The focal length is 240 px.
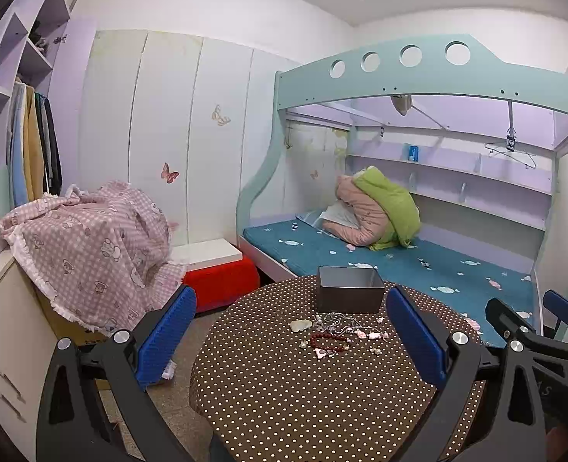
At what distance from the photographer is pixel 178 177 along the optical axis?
55.37 inches

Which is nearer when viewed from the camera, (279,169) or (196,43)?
(196,43)

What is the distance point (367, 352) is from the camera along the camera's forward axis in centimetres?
37.0

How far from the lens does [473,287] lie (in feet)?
3.30

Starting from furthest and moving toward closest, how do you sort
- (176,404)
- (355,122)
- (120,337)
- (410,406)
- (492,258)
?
(355,122), (492,258), (176,404), (410,406), (120,337)

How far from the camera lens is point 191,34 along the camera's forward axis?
1086 mm

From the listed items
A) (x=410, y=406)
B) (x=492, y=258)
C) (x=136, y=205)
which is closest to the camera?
(x=410, y=406)

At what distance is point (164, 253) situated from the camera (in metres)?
1.18

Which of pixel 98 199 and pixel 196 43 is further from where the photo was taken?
pixel 196 43

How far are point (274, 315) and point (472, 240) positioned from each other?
1.70 m

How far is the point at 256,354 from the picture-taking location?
367 millimetres

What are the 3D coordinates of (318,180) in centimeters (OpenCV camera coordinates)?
(31.2, -45.1, 209.7)

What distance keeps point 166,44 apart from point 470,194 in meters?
2.35

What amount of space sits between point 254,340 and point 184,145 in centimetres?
135.1

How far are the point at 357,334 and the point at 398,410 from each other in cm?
18.8

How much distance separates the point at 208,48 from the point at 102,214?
1315 mm

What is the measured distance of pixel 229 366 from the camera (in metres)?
0.34

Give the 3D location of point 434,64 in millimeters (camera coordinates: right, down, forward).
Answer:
(628, -692, 655)

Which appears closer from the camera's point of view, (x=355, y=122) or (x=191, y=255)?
(x=191, y=255)

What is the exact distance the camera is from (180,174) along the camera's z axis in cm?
140.3

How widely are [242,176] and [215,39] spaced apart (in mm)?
1055

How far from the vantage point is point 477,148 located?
1232mm

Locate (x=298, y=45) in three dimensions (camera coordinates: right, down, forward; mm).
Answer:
(106, -1562, 1555)
